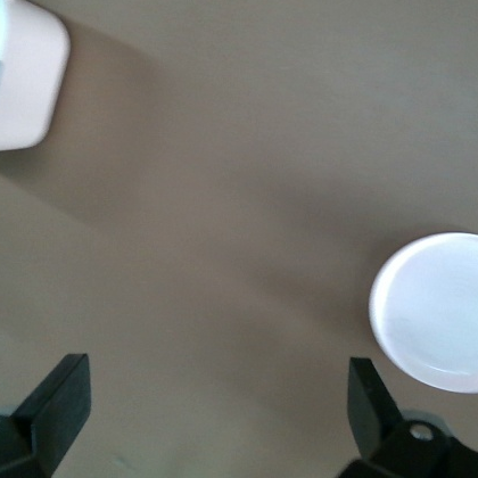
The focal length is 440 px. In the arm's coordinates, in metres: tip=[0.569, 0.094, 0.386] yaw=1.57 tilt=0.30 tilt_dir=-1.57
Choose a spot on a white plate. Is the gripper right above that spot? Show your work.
White plate: at (462, 312)
Where the gripper would land: (335, 218)
Offset right in the image ≈ 0.147 m
Offset up in the image ≈ -0.104 m
Image right, in the arm's axes = (cos(yaw), sin(yaw)) = (cos(1.57), sin(1.57)) = (0.001, 1.000)
Image up, in the arm's axes = (-sin(yaw), cos(yaw)) = (-1.000, 0.001)
Move = offset right × image right + offset up × image up = 0.147 × (0.001, 1.000) + (-0.104) × (-1.000, 0.001) = (0.104, 0.147) m
New position = tip + move = (0.569, 0.094) + (0.104, 0.147) = (0.673, 0.241) m
Length of the move = √(0.104² + 0.147²) = 0.180 m
Lined up (within 0.02 m)? 0.180 ≥ 0.02, so no
